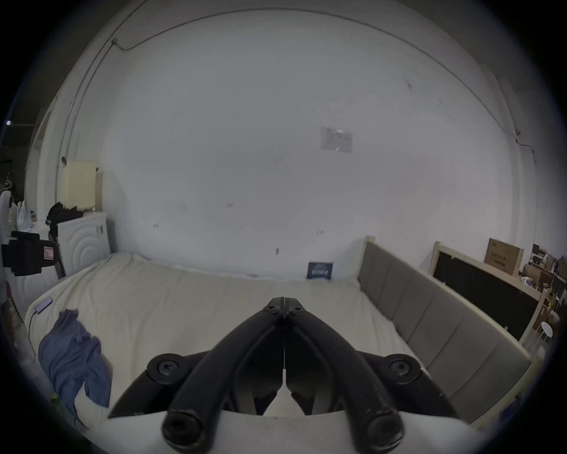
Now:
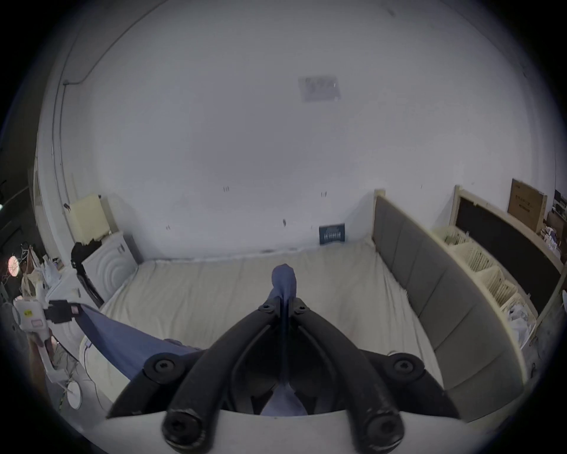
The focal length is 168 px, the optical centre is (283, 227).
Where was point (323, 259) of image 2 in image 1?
[311, 290]
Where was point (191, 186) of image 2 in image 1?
[195, 191]
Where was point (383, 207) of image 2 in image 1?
[373, 251]
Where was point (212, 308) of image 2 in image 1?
[191, 317]
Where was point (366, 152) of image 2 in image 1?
[364, 200]
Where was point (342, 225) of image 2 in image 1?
[330, 264]
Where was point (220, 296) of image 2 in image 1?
[201, 307]
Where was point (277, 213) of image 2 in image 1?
[272, 240]
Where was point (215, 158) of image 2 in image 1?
[228, 172]
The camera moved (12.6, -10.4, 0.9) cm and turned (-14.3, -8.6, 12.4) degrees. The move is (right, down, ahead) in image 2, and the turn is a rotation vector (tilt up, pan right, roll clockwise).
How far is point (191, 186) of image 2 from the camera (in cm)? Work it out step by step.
In image 1: (195, 191)
Lens distortion: too large to triangulate
Depth by eye ~ 104.8 cm
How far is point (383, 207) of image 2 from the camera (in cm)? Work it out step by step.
In image 1: (373, 251)
Lens distortion: too large to triangulate
Depth by eye ~ 79.3 cm
